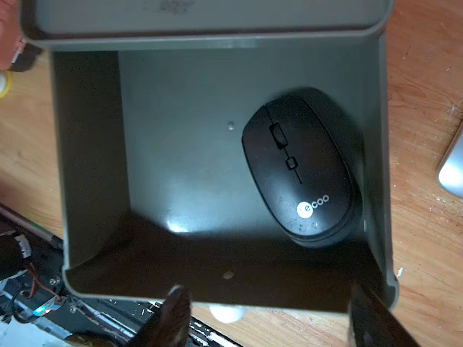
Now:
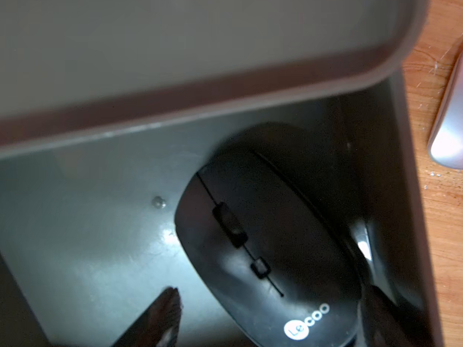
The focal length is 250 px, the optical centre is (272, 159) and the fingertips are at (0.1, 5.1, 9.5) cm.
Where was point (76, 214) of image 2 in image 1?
[176, 125]
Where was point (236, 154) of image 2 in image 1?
[291, 98]
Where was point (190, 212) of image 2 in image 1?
[253, 127]
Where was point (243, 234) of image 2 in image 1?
[285, 142]
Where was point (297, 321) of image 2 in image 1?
[307, 203]
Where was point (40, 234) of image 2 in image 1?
[150, 133]
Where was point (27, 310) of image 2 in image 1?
[124, 182]
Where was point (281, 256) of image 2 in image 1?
[306, 161]
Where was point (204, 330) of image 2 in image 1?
[247, 227]
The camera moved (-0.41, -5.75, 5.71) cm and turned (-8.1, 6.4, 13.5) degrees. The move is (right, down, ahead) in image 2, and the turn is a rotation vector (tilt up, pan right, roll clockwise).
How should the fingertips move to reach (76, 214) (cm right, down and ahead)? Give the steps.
Same point in image 1: (176, 125)
Lens distortion: small
Without the rotation = (176, 125) rotated by (8.1, -6.4, -13.5) degrees = (130, 115)
Disparity in y = 115 - 214 = -99 px
Pixels from centre = 115 - 159 = -44 px
Depth = (focal length * move down - pixels from centre * move ahead) / disparity = (250 * (-5.75) - (-44) * 5.71) / (-99) = (-1437.5 - (-251.24)) / (-99) = -1186.26 / (-99) = 12.0 cm
Right of the camera = (x - centre x) * depth / focal length = (76 - 272) * 12.0 / 250 = -9.4 cm
Down from the camera = (y - centre y) * depth / focal length = (214 - 159) * 12.0 / 250 = 2.6 cm
Offset = (right, down, depth) - fingertips = (-9.4, 2.6, 12.0) - (0.1, 5.1, 9.5) = (-9.5, -2.5, 2.5) cm
Between the fingers? no
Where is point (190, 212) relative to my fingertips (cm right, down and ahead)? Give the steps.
Same point in image 1: (253, 127)
Lens distortion: small
Without the rotation = (253, 127) rotated by (8.1, -6.4, -13.5) degrees = (212, 99)
Disparity in y = 99 - 212 = -113 px
Pixels from centre = 99 - 159 = -60 px
Depth = (focal length * move down - pixels from centre * move ahead) / disparity = (250 * (-5.75) - (-60) * 5.71) / (-113) = (-1437.5 - (-342.6)) / (-113) = -1094.9 / (-113) = 9.7 cm
Right of the camera ≈ -3.2 cm
Down from the camera ≈ 1.9 cm
Offset = (right, down, depth) - fingertips = (-3.2, 1.9, 9.7) - (0.1, 5.1, 9.5) = (-3.3, -3.2, 0.2) cm
Between the fingers? no
